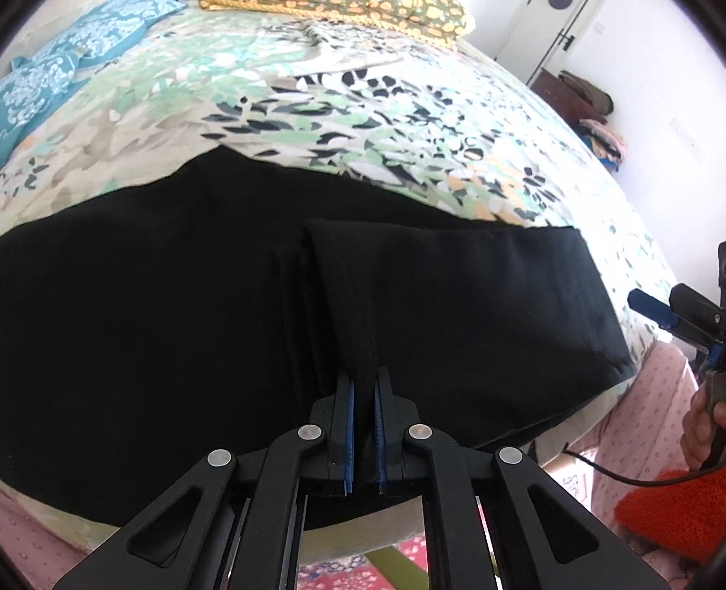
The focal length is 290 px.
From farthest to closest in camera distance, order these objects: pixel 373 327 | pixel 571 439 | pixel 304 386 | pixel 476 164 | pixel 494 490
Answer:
pixel 476 164 → pixel 571 439 → pixel 373 327 → pixel 304 386 → pixel 494 490

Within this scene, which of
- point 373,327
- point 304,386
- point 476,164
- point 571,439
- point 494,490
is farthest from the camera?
point 476,164

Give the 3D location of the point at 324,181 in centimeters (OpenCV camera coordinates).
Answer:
(-2.7, -8.0, 19.6)

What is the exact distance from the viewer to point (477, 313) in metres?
0.191

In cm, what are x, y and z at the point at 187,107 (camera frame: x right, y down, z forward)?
(-22.1, -24.0, 26.6)

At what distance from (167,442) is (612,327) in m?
0.393

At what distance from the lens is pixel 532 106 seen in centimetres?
66.2

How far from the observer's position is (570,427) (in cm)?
18.8

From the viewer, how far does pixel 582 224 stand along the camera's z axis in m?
0.357

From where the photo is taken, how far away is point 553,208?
13.62 inches

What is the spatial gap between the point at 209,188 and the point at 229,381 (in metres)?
0.128

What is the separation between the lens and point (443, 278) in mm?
194

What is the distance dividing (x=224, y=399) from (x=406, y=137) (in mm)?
343

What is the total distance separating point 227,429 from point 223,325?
5.3 cm

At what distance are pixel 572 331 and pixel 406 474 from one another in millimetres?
235

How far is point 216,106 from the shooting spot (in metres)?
0.277

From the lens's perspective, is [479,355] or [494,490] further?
[479,355]

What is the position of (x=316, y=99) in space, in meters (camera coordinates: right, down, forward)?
(-0.063, -0.268, 0.333)

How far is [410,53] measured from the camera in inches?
22.32

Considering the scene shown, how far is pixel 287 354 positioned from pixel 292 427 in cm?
3.7

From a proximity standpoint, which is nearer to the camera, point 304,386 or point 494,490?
point 494,490

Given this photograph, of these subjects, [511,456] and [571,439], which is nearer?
[511,456]

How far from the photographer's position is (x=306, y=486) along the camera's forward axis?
0.206 ft
